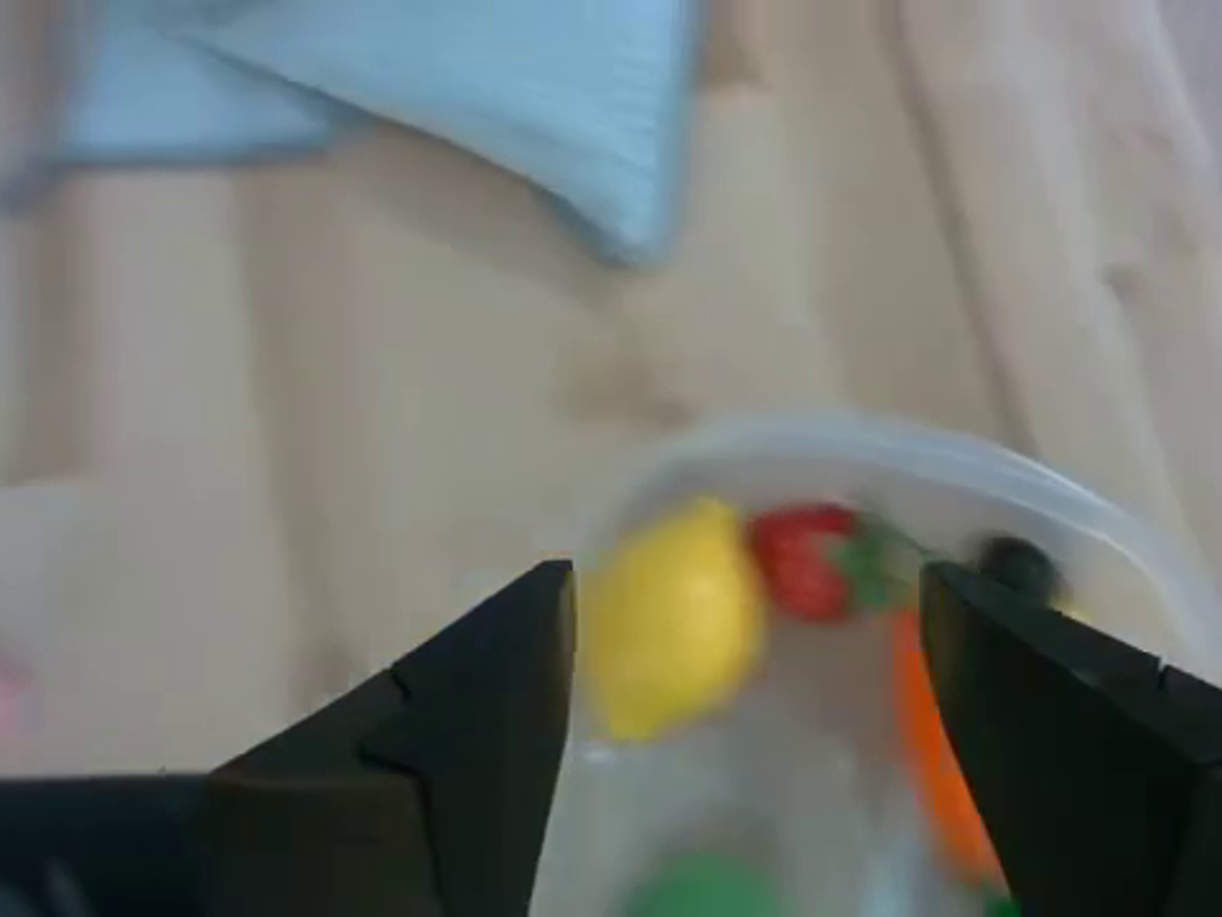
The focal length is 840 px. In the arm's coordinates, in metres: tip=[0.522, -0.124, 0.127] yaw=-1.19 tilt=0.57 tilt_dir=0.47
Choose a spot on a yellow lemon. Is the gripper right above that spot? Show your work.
Yellow lemon: pixel (675, 615)
Spot straight below the gripper: (755, 617)
Error right in the image ~ -0.018 m
Error up in the image ~ 0.001 m
Image right, in the arm's axes = (cos(yaw), sin(yaw)) = (cos(-1.19), sin(-1.19)) = (0.372, -0.928)
Image up, in the arm's axes = (-sin(yaw), cos(yaw)) = (0.928, 0.372)
Move = error right * image right + error up * image up = -0.018 * (0.372, -0.928) + 0.001 * (0.928, 0.372) = (-0.006, 0.017) m
New position = tip + move = (0.522, -0.124) + (-0.006, 0.017) = (0.516, -0.107) m
Distance to move = sqrt((-0.006)**2 + 0.017**2) = 0.018 m
Lined up (within 0.02 m)? 0.018 < 0.02, so yes
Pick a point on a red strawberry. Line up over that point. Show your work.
Red strawberry: pixel (808, 561)
Spot straight below the gripper: (755, 617)
Error right in the image ~ 0.013 m
Error up in the image ~ 0.014 m
Image right, in the arm's axes = (cos(yaw), sin(yaw)) = (cos(-1.19), sin(-1.19)) = (0.372, -0.928)
Image up, in the arm's axes = (-sin(yaw), cos(yaw)) = (0.928, 0.372)
Move = error right * image right + error up * image up = 0.013 * (0.372, -0.928) + 0.014 * (0.928, 0.372) = (0.018, -0.007) m
New position = tip + move = (0.522, -0.124) + (0.018, -0.007) = (0.540, -0.131) m
Distance to move = sqrt(0.018**2 + (-0.007)**2) = 0.019 m
Lined up before the move (within 0.02 m)? 0.019 < 0.02, so yes
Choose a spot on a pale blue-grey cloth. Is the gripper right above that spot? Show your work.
Pale blue-grey cloth: pixel (467, 75)
Spot straight below the gripper: (755, 617)
Error right in the image ~ -0.081 m
Error up in the image ~ 0.154 m
Image right, in the arm's axes = (cos(yaw), sin(yaw)) = (cos(-1.19), sin(-1.19)) = (0.372, -0.928)
Image up, in the arm's axes = (-sin(yaw), cos(yaw)) = (0.928, 0.372)
Move = error right * image right + error up * image up = -0.081 * (0.372, -0.928) + 0.154 * (0.928, 0.372) = (0.113, 0.132) m
New position = tip + move = (0.522, -0.124) + (0.113, 0.132) = (0.635, 0.008) m
Distance to move = sqrt(0.113**2 + 0.132**2) = 0.174 m
Lined up (within 0.02 m)? 0.174 >= 0.02, so no
